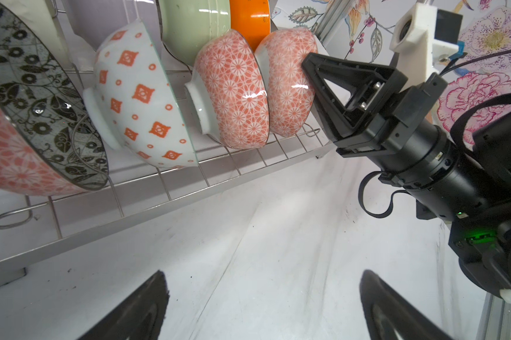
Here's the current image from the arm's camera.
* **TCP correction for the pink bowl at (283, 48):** right 2 centimeters, up 10 centimeters
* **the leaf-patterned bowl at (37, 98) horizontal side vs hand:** left
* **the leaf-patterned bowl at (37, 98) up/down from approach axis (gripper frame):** up 6 centimeters
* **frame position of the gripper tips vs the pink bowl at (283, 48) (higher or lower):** lower
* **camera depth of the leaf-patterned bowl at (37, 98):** 16 centimeters
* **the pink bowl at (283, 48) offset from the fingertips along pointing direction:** 17 centimeters
